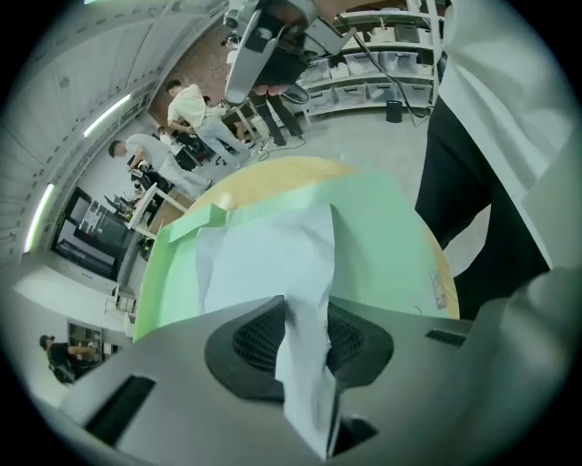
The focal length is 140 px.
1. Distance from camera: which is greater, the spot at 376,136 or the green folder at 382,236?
Probably the spot at 376,136.
